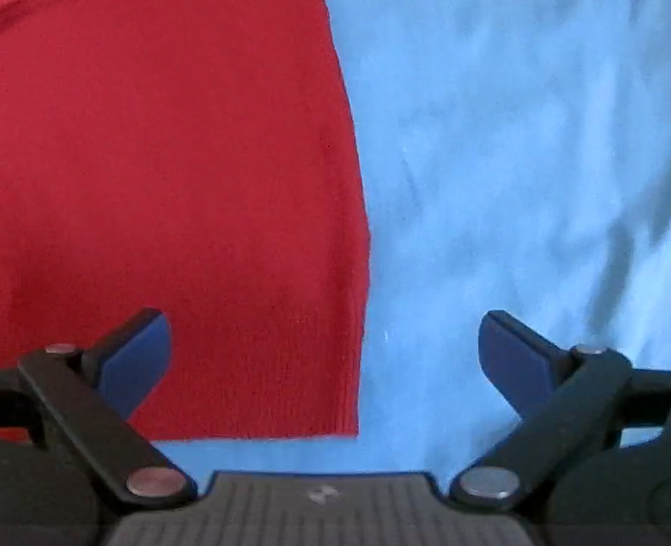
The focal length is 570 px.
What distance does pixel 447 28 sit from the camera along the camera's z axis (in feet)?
0.95

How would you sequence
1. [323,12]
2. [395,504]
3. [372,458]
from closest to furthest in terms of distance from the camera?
[395,504] < [372,458] < [323,12]

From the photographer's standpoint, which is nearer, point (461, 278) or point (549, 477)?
point (549, 477)

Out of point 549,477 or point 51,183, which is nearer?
point 549,477

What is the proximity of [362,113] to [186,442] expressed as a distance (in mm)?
182

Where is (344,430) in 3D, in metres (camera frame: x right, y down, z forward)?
(0.004, 0.065, 0.226)

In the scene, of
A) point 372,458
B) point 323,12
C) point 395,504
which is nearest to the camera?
point 395,504

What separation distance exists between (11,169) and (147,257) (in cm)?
14.5

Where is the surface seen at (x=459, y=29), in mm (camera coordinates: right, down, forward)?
(70, -133, 287)

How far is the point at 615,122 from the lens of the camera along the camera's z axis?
0.24 metres

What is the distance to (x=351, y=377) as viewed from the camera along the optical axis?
23.3 cm

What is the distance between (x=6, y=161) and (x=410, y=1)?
288 mm

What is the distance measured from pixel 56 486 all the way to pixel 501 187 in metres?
0.23

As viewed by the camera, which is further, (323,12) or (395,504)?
(323,12)

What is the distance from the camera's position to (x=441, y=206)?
0.25 metres

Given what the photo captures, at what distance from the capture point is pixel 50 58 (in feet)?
1.21

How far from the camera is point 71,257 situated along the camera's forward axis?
11.43 inches

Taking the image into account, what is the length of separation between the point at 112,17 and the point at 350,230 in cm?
26.5

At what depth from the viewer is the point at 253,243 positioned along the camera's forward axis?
0.27 m

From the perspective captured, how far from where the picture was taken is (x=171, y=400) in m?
0.25

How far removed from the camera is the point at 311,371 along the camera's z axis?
0.780 feet

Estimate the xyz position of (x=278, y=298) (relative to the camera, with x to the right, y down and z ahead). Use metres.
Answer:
(-0.026, 0.012, 0.253)

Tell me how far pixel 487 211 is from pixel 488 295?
0.04m
